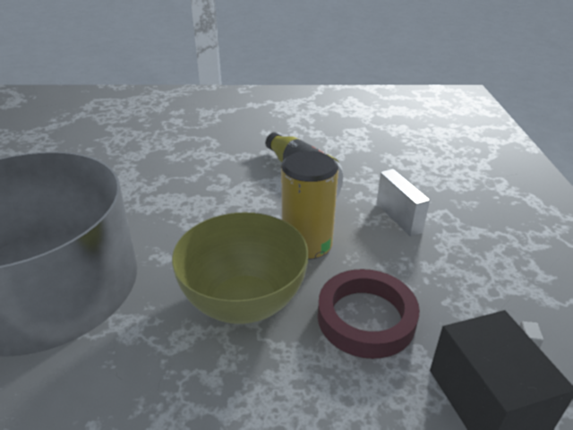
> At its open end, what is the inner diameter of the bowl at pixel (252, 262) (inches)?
5.4 inches.
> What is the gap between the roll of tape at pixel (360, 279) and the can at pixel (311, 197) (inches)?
2.1 inches.
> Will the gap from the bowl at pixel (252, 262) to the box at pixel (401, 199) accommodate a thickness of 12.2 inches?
No.
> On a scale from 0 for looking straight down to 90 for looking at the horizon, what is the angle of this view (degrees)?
54 degrees.
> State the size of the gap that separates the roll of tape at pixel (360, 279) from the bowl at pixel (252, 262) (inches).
1.0 inches.
